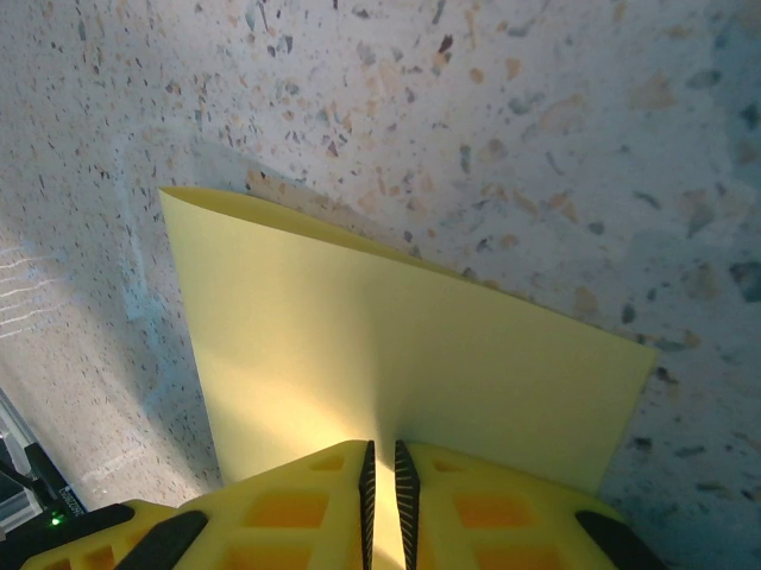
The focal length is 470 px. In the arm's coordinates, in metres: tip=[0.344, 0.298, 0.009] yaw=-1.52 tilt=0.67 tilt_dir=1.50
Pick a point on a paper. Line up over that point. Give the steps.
Paper: pixel (331, 337)
Where the gripper would land: (390, 461)
Gap right in the image ≈ -0.013 m
Gap up in the image ≈ 0.025 m
Image right, in the arm's axes = (cos(yaw), sin(yaw)) = (cos(-1.52), sin(-1.52)) = (0.051, -0.999)
Image up, in the arm's axes = (-sin(yaw), cos(yaw)) = (0.999, 0.051)
Move = gap right × image right + gap up × image up = -0.013 × (0.051, -0.999) + 0.025 × (0.999, 0.051) = (0.024, 0.014) m
New position = tip + move = (0.344, 0.298) + (0.024, 0.014) = (0.368, 0.312) m
Distance to move = √(0.024² + 0.014²) = 0.028 m
Lined up already (within 0.02 m)? 0.028 ≥ 0.02, so no
